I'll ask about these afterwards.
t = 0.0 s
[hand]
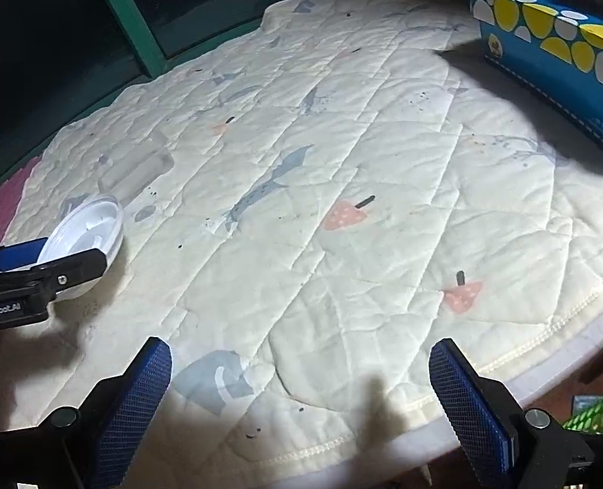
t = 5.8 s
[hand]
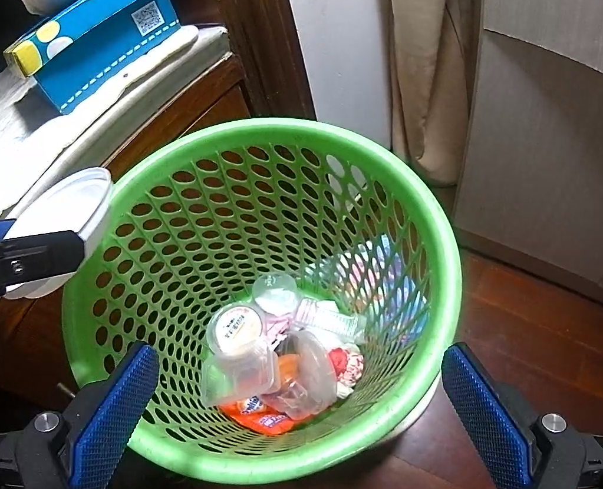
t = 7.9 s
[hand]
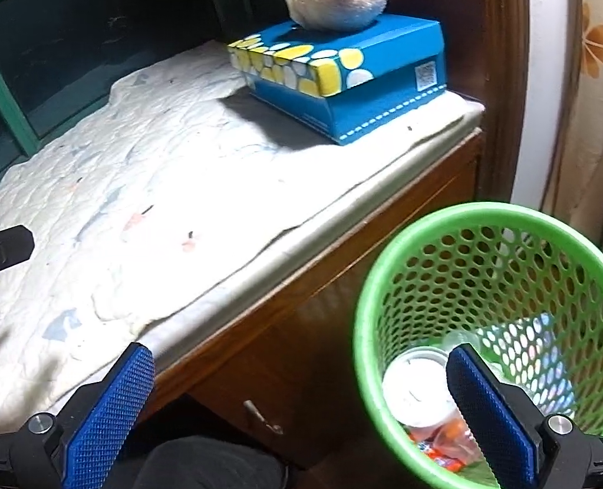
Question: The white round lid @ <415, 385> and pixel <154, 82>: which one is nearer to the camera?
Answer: the white round lid @ <415, 385>

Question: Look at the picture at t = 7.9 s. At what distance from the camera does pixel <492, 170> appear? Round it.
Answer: 0.42 meters

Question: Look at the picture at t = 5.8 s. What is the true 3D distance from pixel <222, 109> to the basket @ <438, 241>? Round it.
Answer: 0.27 meters

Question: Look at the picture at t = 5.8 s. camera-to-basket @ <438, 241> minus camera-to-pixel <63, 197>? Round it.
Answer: 0.04 meters

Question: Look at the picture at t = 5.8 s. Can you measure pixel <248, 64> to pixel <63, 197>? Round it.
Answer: 0.26 meters

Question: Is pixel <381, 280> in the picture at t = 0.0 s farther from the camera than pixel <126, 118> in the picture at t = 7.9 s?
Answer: nope

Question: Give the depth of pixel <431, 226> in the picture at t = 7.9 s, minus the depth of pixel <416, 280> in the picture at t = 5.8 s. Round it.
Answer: 0.05 meters

